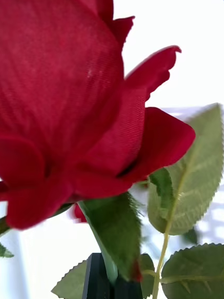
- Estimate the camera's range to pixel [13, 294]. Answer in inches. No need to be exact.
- 10 inches
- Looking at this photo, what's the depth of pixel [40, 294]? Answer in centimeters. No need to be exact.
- 25 centimeters
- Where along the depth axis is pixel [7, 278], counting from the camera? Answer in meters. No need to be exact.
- 0.25 meters
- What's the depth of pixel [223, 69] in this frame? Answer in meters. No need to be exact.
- 0.40 meters
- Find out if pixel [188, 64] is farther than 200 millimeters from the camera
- Yes
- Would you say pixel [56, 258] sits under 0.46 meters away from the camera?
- Yes
